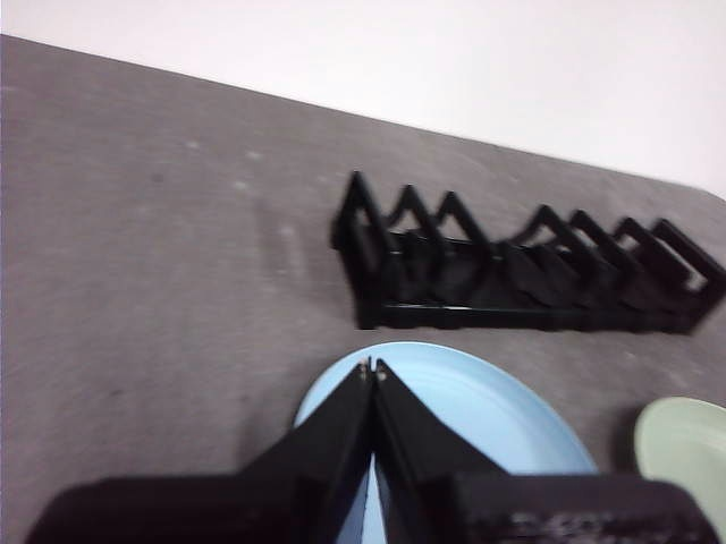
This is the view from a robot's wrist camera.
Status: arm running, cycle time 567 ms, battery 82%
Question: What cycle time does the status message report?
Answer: The reported cycle time is 567 ms.

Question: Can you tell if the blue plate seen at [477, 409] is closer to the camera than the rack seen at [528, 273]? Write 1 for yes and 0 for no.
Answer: 1

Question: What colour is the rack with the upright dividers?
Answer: The rack is black.

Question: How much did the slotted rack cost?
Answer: Can't tell from the photo.

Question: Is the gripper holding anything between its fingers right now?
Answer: No, its fingertips are together and nothing can be seen held between them.

